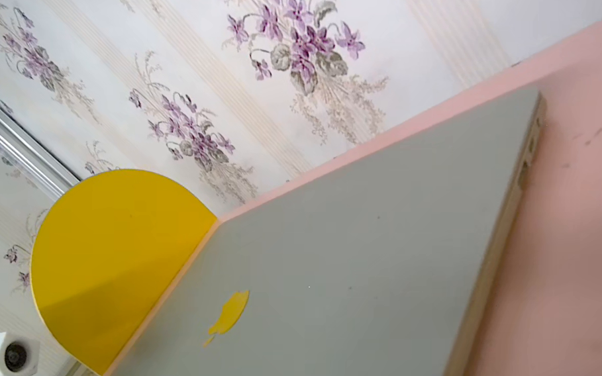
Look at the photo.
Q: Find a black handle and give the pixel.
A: Not in frame.
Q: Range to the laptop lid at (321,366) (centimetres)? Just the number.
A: 15.5
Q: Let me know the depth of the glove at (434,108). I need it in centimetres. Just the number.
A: Can't see any glove.
